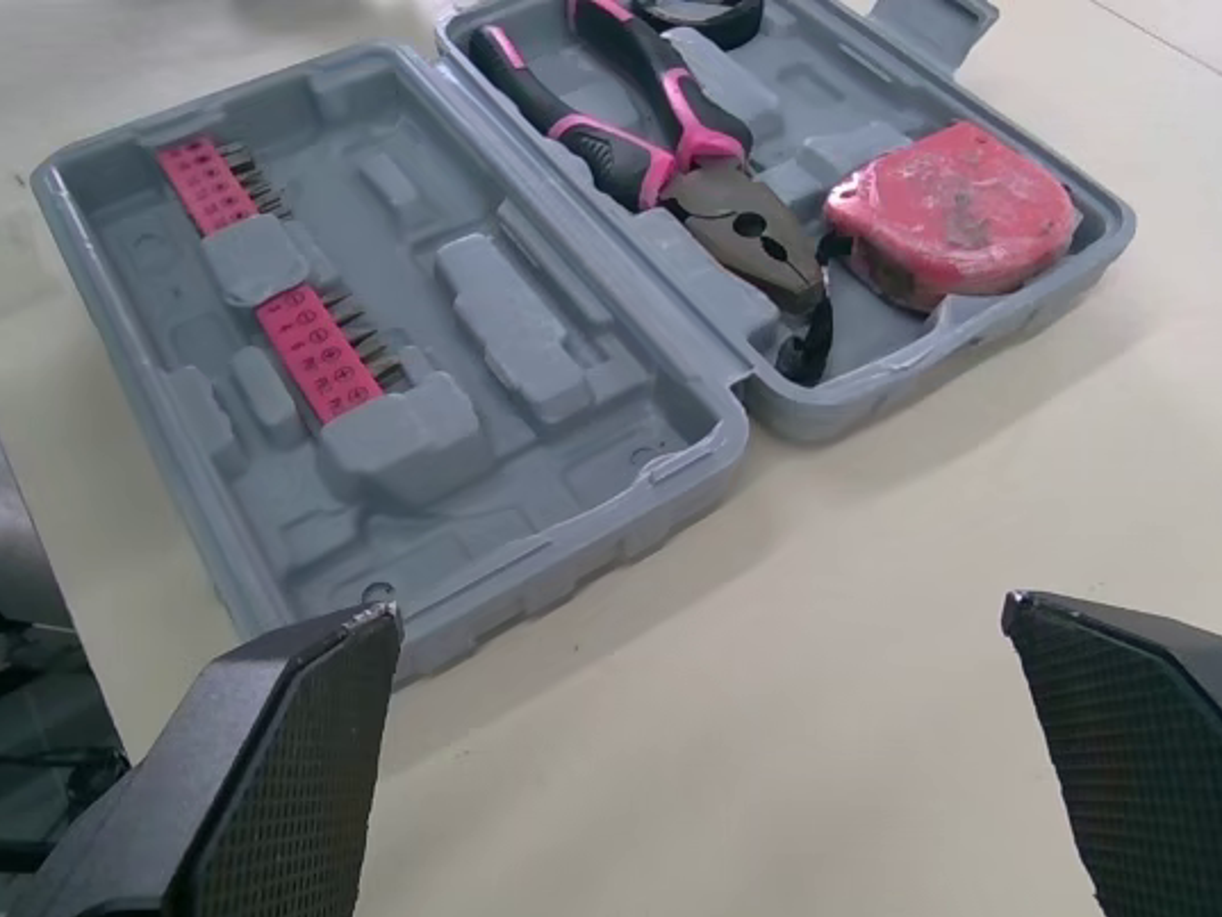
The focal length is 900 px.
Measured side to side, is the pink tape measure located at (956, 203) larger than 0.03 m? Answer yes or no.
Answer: yes
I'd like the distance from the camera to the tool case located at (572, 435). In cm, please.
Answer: roughly 21.7 cm
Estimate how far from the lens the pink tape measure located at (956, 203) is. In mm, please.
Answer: roughly 242 mm
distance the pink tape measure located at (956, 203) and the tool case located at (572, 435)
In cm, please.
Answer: roughly 12.4 cm
